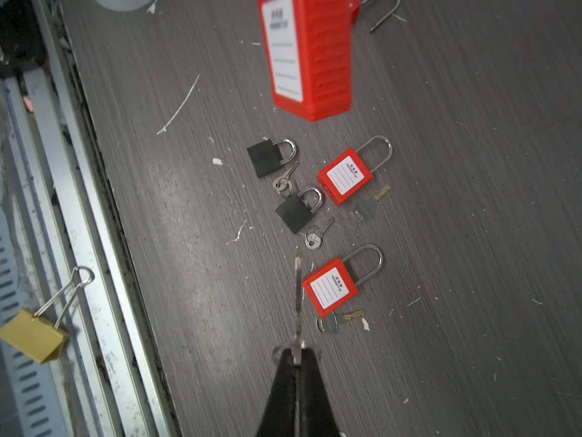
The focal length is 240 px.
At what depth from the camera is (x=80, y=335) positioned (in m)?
0.254

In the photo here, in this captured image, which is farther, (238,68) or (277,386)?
(238,68)

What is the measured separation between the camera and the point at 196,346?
0.255m

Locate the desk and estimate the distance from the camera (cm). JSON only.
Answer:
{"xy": [493, 227], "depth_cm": 26.8}

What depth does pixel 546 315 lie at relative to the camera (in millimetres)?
259

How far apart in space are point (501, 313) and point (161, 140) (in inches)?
16.30

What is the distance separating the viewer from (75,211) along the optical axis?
268 mm

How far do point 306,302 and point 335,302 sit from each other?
34 mm

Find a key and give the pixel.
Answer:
(298,295)

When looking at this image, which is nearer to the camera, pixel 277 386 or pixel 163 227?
pixel 277 386

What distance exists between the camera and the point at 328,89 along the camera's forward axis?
3.53 inches

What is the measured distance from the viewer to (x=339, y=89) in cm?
9.1

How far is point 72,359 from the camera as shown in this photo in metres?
0.249

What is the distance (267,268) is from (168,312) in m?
0.111

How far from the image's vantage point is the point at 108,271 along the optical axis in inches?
10.58

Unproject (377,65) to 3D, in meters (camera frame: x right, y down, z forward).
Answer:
(0.103, -0.169, 0.289)

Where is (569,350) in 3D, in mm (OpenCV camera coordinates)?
(301, 133, 255)

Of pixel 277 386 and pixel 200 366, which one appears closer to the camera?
pixel 277 386

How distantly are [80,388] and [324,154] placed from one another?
335 mm
